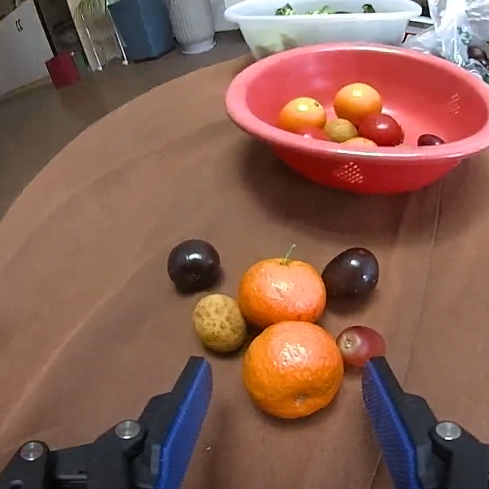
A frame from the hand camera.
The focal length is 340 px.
(1) Looking at the yellow-brown fruit at column 219, row 324, how wide is it?
Solution: 2.3 cm.
(2) What's the camera's distance to the yellow-brown fruit at column 219, row 324?
A) 15.0 cm B) 22.1 cm
Solution: A)
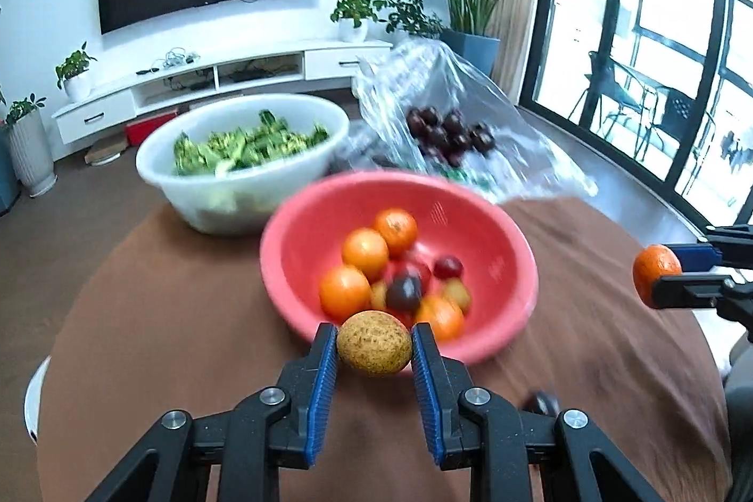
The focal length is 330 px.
(3) Looking at the small speckled tan fruit at column 374, row 344, how wide is it?
Solution: 2.6 cm.
(4) What's the camera's distance to the red bowl at column 299, row 249?
A) 24.5 cm B) 13.0 cm
Solution: A)
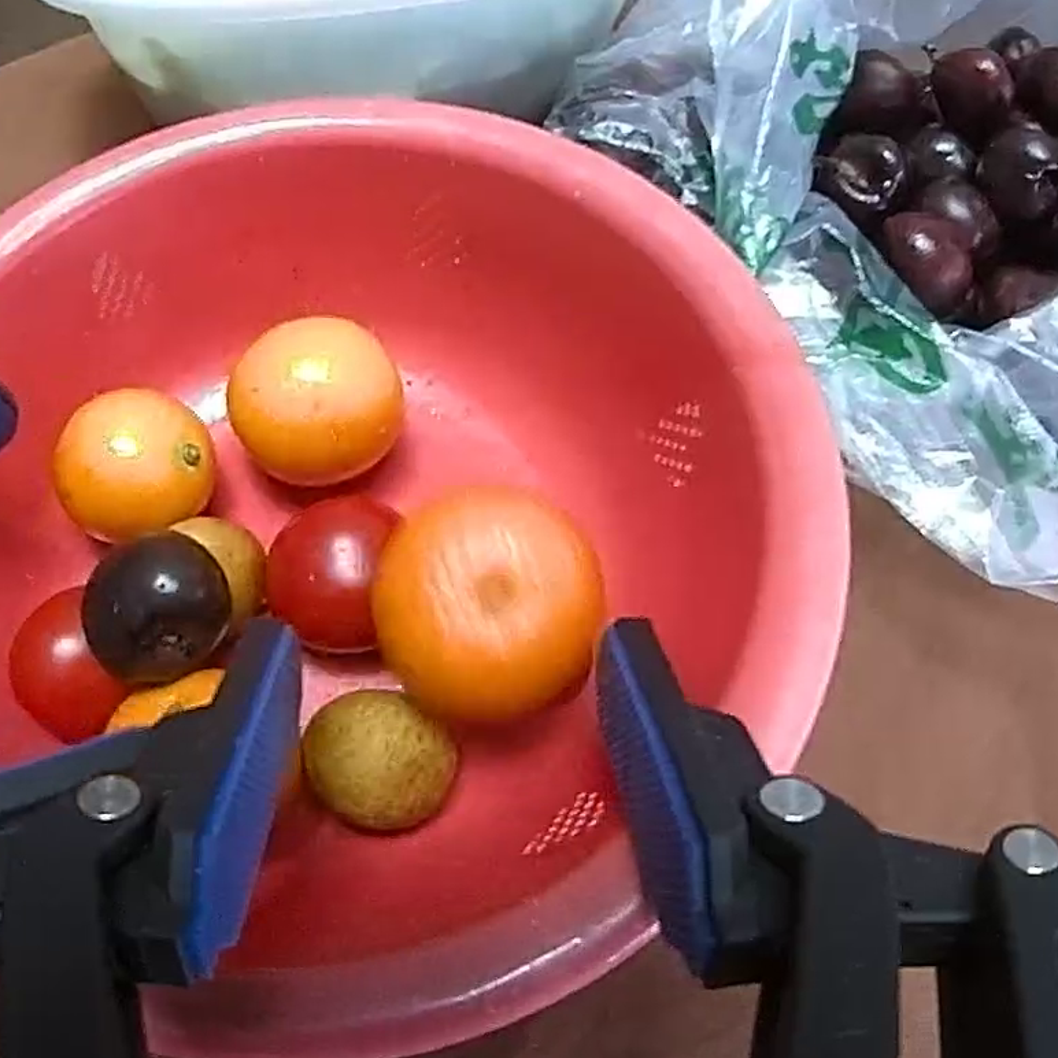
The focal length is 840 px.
(5) Looking at the large orange at column 488, row 605, how wide is it?
A) 4.0 cm B) 2.1 cm
Solution: A)
(6) What's the camera's distance to the large orange at column 488, row 605?
A) 13.0 cm B) 9.0 cm C) 18.7 cm D) 26.9 cm
Solution: A)
